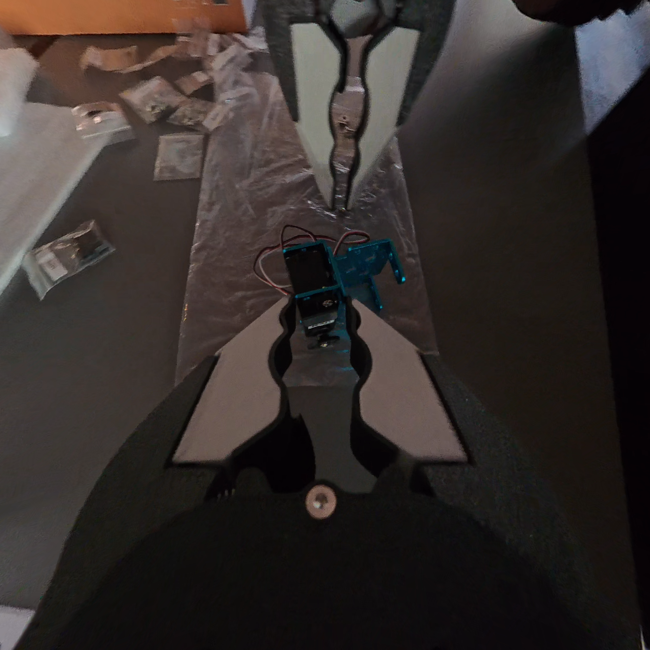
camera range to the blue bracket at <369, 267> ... 18 cm
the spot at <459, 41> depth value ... 30 cm
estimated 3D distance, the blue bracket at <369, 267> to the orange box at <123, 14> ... 41 cm
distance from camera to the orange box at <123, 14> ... 30 cm
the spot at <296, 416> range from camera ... 17 cm
